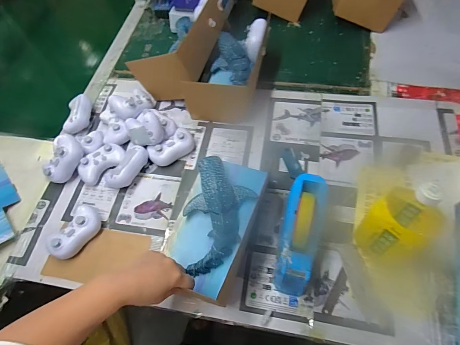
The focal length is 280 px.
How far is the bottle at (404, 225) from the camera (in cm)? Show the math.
Edge pixels: (357, 225), (443, 225)
Actual size ≈ 14.2 cm
Size in pixels = 443 - 357 = 86 px
Depth = focal length × actual size / size in pixels = 280 × 14.2 / 86 = 46.2 cm
